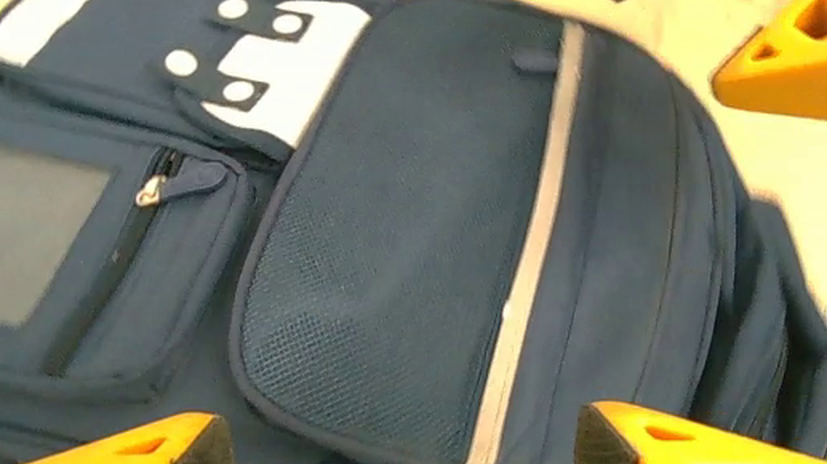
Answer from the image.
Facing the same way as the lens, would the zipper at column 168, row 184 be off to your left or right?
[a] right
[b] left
b
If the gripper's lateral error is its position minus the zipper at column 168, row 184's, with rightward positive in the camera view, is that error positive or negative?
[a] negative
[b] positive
b
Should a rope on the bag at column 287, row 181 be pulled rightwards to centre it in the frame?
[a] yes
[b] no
a
